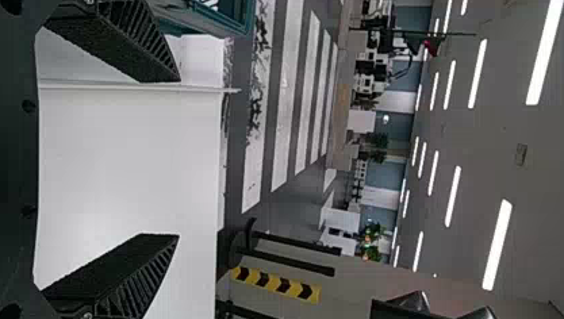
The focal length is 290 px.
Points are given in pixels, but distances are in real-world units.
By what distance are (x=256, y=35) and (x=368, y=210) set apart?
1313.1cm

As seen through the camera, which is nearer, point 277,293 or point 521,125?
point 277,293

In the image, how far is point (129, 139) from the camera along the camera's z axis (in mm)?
406

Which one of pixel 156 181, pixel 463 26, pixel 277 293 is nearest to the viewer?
pixel 156 181

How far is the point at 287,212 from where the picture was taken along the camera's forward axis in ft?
13.725

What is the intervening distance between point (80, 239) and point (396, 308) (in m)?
1.634

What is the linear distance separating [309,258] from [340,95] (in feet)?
15.688

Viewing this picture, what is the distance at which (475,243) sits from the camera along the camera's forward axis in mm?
4356

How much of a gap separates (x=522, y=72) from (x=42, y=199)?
4903mm

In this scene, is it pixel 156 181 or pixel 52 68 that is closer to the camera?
pixel 52 68

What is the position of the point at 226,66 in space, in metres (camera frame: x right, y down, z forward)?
(-0.386, -0.647, 2.041)

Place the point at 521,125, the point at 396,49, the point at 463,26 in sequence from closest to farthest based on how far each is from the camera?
the point at 521,125 → the point at 463,26 → the point at 396,49

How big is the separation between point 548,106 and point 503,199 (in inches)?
48.90

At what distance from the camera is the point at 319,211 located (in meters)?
6.915

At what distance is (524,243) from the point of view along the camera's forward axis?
9.992 ft

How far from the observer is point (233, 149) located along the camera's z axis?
7.643 ft

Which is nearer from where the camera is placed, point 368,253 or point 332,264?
point 332,264

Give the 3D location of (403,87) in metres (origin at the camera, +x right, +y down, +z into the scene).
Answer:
(5.562, -3.315, 13.308)

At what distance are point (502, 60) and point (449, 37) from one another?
484.4 cm

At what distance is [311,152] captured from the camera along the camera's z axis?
508.7 cm

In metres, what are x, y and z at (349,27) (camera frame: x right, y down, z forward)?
(1.418, -2.771, 6.105)

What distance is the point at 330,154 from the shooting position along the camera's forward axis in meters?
6.769

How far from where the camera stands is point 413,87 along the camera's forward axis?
13.185 m
